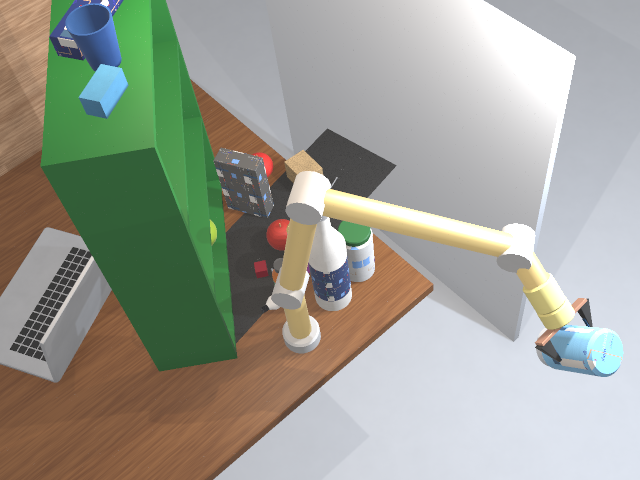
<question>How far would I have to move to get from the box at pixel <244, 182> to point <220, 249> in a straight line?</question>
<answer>0.16 metres.</answer>
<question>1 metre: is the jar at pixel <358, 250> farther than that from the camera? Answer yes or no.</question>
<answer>Yes.</answer>
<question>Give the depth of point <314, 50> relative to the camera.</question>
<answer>2.27 metres.</answer>
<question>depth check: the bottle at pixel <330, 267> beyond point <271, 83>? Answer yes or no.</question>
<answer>No.</answer>
